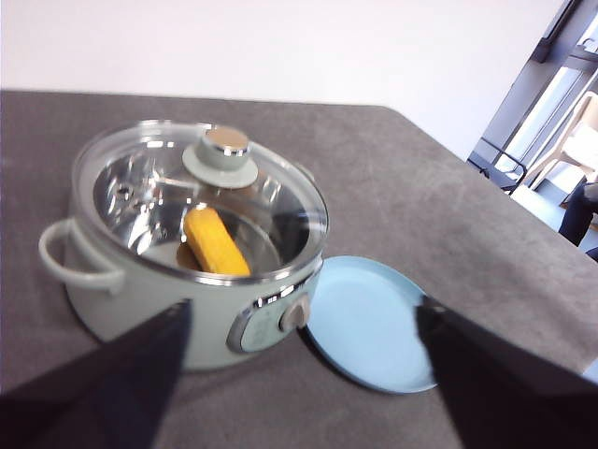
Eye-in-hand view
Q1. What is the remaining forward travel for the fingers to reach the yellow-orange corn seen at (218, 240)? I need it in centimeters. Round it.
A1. 30 cm more.

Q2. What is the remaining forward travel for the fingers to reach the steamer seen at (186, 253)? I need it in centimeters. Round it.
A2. 32 cm more.

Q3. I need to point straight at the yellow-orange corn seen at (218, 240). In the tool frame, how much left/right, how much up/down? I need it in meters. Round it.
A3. Shift 0.09 m left and 0.10 m down.

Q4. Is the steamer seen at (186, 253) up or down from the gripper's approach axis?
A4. You'd move down.

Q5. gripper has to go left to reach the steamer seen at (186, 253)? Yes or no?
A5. Yes.

